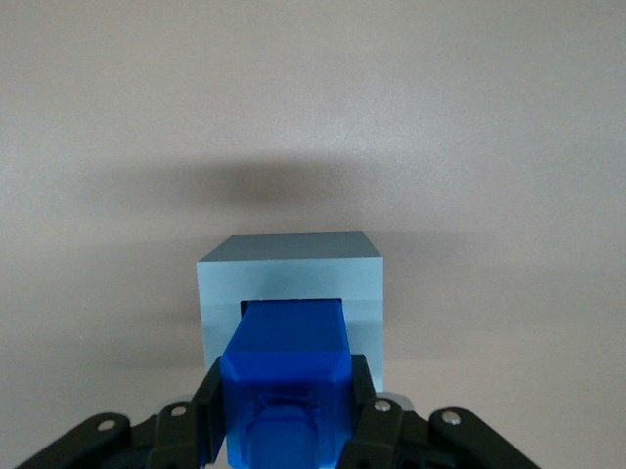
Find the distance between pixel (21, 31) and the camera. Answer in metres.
approx. 0.239m
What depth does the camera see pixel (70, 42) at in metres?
approx. 0.240m
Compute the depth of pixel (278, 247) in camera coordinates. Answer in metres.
approx. 0.213m
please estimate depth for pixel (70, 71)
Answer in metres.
approx. 0.243m
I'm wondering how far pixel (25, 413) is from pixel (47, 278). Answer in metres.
approx. 0.106m
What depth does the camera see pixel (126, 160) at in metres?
approx. 0.251m
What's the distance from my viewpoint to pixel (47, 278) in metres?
approx. 0.263m
